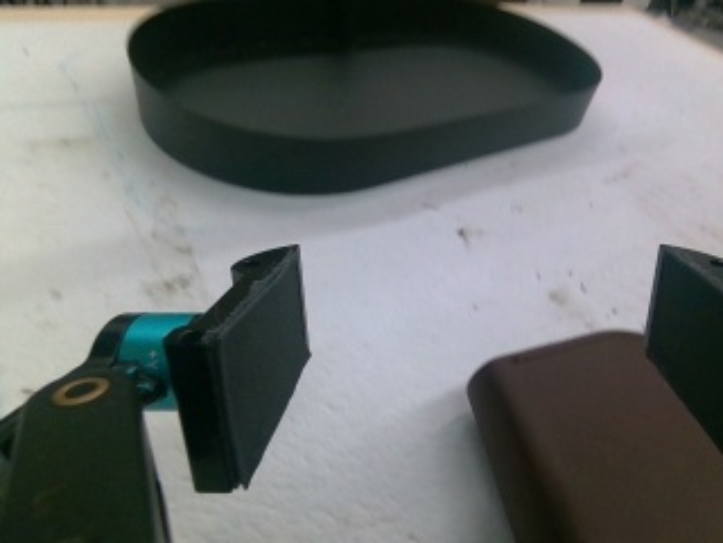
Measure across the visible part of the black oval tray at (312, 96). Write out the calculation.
Physical size ≈ 24.6 cm
Opposite edges: (138, 96), (590, 96)
Size in pixels = 590 − 138 = 452 px
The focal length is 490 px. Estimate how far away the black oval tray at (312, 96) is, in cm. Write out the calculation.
Depth = focal length × physical size / size in pixels = 490 × 24.6 / 452 = 26.7 cm
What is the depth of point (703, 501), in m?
0.125
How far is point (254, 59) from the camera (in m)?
0.296
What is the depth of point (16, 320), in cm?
15.0
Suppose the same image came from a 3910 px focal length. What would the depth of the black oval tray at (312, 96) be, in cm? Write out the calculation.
Depth = focal length × physical size / size in pixels = 3910 × 24.6 / 452 = 212.8 cm
